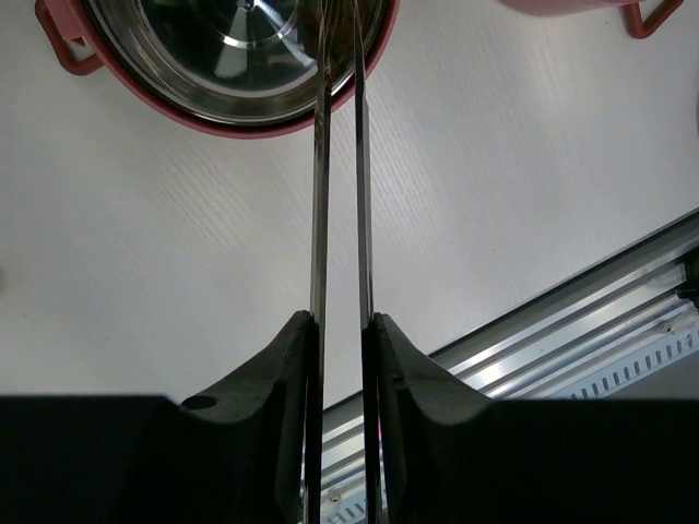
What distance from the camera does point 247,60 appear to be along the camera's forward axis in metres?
0.242

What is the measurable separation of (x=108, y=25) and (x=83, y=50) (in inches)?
2.52

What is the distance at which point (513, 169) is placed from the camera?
305 mm

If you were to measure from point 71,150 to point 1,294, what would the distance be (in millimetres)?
115

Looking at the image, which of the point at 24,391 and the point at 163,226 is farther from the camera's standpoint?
the point at 24,391

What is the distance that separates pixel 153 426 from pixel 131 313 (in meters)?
0.305

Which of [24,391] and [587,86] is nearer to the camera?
[587,86]

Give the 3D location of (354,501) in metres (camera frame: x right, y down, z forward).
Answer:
(0.003, 0.238, 0.427)

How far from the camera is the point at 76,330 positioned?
30.3cm

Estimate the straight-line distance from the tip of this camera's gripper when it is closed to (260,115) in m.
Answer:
0.127

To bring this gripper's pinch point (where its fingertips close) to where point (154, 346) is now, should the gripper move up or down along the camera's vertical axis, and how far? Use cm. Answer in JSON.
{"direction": "down", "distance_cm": 4.1}

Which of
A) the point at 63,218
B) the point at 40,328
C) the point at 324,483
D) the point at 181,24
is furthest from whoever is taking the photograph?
the point at 324,483

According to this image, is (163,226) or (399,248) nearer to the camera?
(163,226)

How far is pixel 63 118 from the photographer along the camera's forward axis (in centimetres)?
24.6

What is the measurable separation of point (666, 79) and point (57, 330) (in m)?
0.465

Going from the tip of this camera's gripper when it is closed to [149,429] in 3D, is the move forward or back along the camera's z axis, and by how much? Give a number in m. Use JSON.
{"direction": "back", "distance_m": 0.116}

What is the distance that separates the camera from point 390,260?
0.319m

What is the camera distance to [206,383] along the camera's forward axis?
0.340m

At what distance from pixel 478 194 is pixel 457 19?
115 mm

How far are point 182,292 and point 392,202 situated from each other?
0.162 m

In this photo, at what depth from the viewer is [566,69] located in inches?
11.03

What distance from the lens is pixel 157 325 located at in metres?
0.311

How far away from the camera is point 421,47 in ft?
0.855

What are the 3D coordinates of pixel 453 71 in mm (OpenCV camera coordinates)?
(65, -124, 270)

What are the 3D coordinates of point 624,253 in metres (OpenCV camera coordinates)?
(0.228, -0.010, 0.352)

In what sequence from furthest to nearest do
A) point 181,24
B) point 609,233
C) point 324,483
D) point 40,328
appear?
point 324,483
point 609,233
point 40,328
point 181,24

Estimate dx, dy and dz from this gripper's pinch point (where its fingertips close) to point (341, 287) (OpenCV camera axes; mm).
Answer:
(-5, -3, 173)
